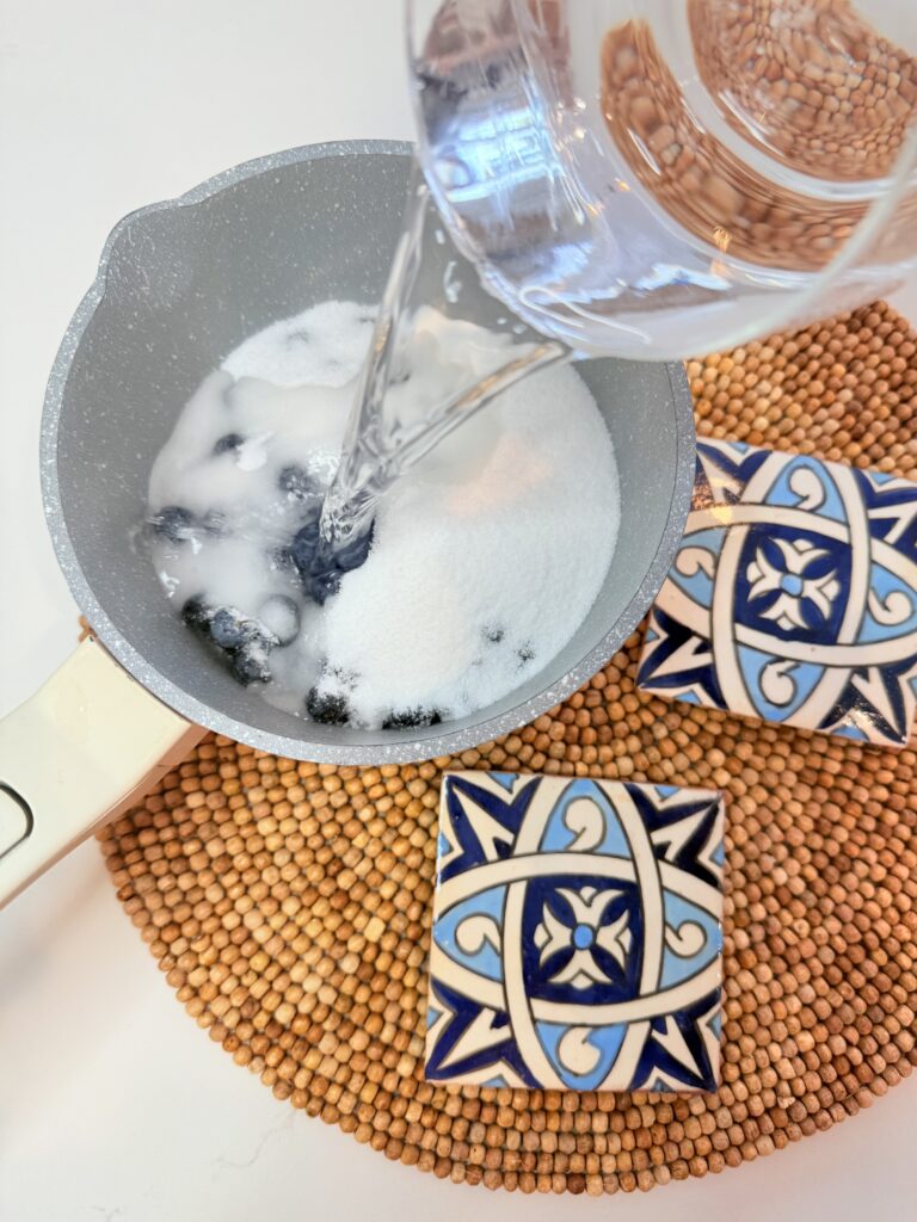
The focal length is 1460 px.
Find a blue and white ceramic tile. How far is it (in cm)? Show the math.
Location: (576, 933)
Opposite edges: (564, 777), (589, 1087)
Apparent span = √((589 - 564)² + (1087 - 777)²) = 311 px
Actual span ≈ 9.1 cm
Distance from the camera = focal length × actual span / apparent span = 1460 × 9.1 / 311 = 42.7 cm
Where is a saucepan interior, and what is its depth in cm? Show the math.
Location: (209, 313)
Opposite edges: (82, 303), (634, 621)
Apparent span = √((634 - 82)² + (621 - 303)²) = 637 px
Actual span ≈ 17.7 cm
Distance from the camera = focal length × actual span / apparent span = 1460 × 17.7 / 637 = 40.6 cm
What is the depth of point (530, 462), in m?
0.422
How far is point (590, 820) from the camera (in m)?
0.428
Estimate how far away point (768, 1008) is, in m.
0.437
